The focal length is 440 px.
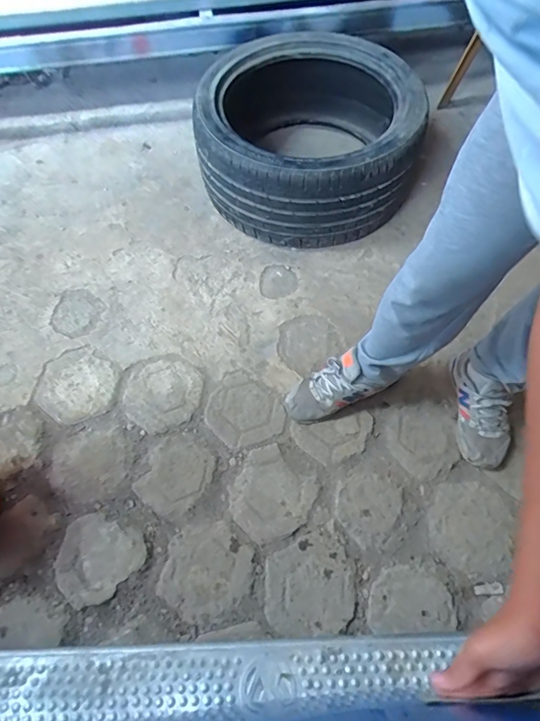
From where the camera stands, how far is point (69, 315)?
1.19 meters

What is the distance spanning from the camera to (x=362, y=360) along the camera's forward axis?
0.89 meters

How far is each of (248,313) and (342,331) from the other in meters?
0.25

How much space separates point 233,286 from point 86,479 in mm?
597

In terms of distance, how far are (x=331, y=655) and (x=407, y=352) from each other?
1.654 feet

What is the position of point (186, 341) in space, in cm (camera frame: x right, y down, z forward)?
(-21.2, -4.9, 112.7)

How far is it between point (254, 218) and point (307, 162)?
215mm

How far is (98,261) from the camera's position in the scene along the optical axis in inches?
49.96

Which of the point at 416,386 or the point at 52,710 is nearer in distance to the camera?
the point at 52,710

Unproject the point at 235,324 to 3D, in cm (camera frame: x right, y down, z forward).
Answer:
(-9.0, -9.4, 114.7)

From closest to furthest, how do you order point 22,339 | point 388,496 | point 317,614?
point 317,614, point 388,496, point 22,339

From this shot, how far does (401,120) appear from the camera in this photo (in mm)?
1133

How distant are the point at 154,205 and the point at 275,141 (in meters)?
0.47

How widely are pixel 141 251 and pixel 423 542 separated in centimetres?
104.1

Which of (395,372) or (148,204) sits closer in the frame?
(395,372)

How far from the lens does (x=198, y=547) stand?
2.914 ft

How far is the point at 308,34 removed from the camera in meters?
1.33

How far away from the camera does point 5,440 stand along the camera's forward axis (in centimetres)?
102.1

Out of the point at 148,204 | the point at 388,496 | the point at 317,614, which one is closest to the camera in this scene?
the point at 317,614

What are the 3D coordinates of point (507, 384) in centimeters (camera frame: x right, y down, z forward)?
(47.3, 4.8, 88.3)

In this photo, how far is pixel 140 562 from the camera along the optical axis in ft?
2.88

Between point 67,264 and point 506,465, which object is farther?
point 67,264

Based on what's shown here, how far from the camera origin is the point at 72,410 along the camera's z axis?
105.0 centimetres
